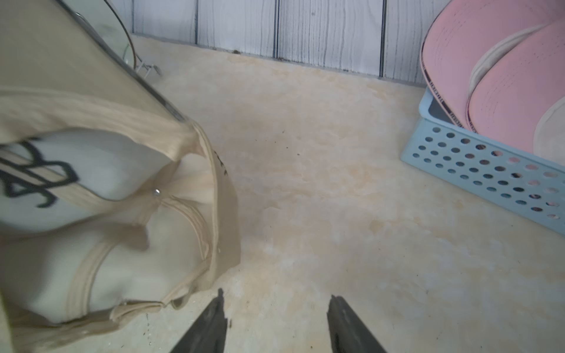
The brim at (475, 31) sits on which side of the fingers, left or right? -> right
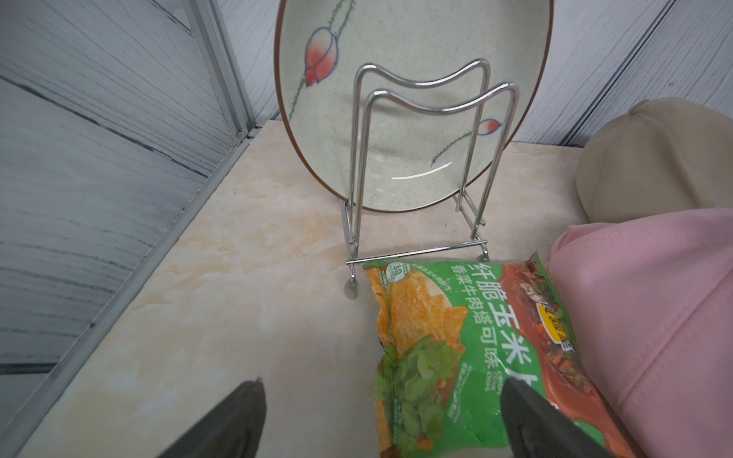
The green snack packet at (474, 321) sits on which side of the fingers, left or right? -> right
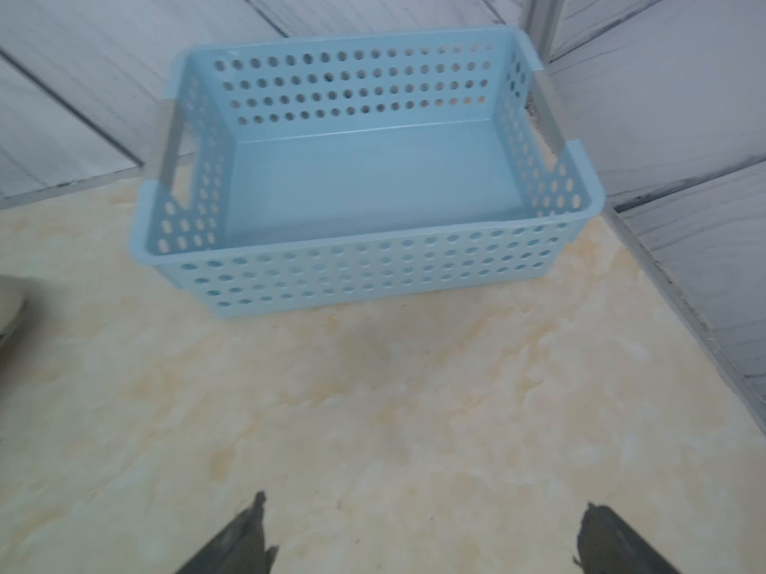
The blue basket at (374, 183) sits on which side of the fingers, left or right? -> left
